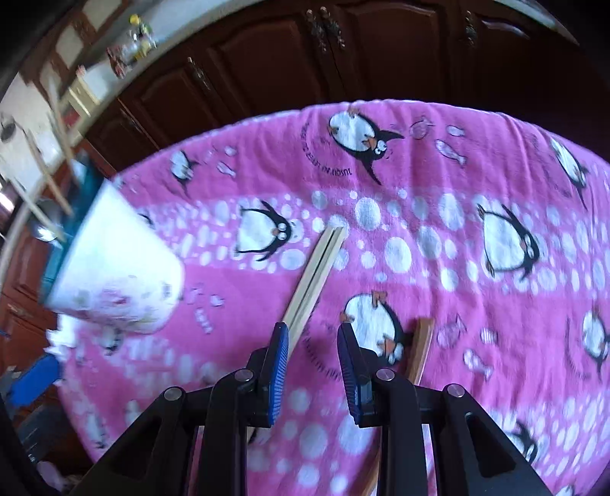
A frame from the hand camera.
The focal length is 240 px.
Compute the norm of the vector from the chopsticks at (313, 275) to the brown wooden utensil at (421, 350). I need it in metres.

0.083 m

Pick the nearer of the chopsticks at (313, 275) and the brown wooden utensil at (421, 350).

The brown wooden utensil

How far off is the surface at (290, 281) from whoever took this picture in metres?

0.162 m

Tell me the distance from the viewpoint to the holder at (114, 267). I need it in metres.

0.121 m

